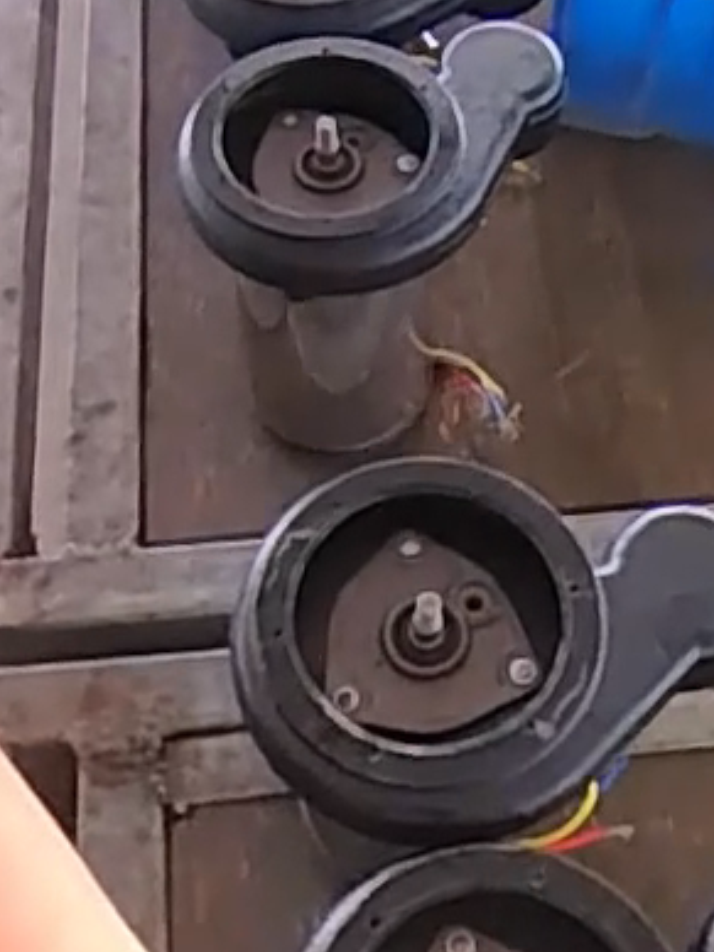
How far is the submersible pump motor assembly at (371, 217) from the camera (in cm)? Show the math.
Edge pixels: (363, 40), (363, 454)
Real size ~ 19.0 cm
Size in pixels = 454 - 40 = 414 px
Focal length ~ 1380 px
Depth = focal length * real size / size in pixels = 1380 * 19.0 / 414 = 63.3 cm
